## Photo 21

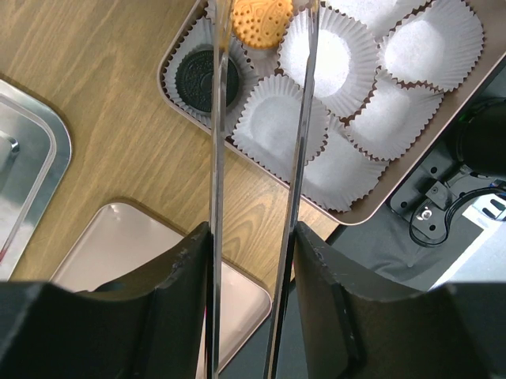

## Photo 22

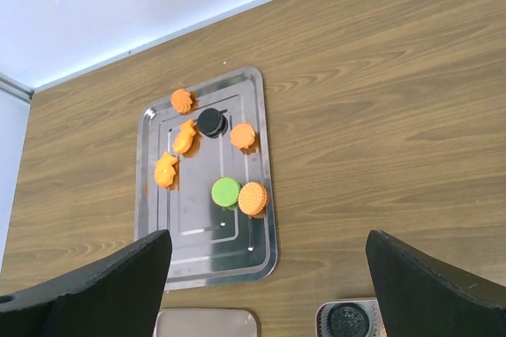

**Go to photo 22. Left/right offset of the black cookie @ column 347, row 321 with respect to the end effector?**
3.8 inches to the right

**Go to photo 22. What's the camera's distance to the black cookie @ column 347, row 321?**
about 16.2 inches

